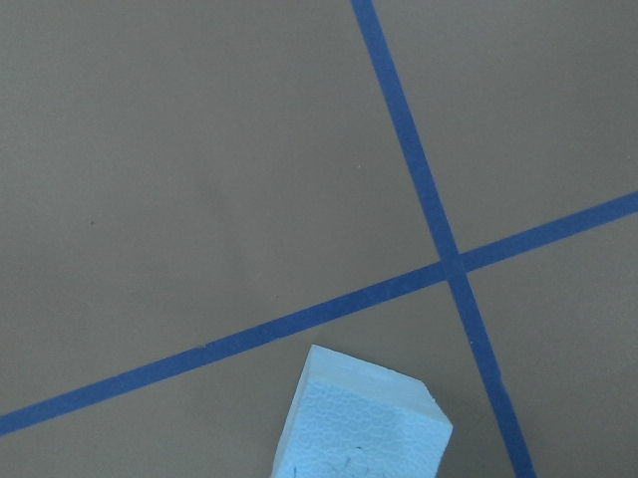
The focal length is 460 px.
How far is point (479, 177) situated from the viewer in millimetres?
232

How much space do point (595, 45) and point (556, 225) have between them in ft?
0.30

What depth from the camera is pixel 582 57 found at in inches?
9.09

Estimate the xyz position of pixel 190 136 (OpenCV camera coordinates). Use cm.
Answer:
(-6.4, -5.2, 23.2)

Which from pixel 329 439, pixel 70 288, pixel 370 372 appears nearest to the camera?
pixel 329 439

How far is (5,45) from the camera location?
9.11 inches

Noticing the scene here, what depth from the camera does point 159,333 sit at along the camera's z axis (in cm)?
23.5

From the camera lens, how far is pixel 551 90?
23.1 cm

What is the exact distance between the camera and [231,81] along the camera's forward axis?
232 millimetres

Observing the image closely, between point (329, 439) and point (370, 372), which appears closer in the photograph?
point (329, 439)

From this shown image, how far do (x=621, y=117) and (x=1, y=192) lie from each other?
1.033 ft

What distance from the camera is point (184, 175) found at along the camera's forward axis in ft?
0.76

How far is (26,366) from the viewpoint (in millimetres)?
236

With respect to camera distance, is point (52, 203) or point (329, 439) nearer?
point (329, 439)

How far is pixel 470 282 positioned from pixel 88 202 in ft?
0.65

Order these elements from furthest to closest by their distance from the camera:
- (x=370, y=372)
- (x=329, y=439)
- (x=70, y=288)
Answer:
(x=70, y=288), (x=370, y=372), (x=329, y=439)

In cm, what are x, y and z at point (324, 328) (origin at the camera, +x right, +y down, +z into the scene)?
(0.3, 4.4, 23.5)

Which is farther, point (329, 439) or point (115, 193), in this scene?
point (115, 193)

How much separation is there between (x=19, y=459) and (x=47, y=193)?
0.453 ft

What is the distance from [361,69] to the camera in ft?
0.76

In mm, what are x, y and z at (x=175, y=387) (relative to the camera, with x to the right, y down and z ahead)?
(-73, 75, 235)

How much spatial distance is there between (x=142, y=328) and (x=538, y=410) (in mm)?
206

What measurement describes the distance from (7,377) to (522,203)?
0.28 metres
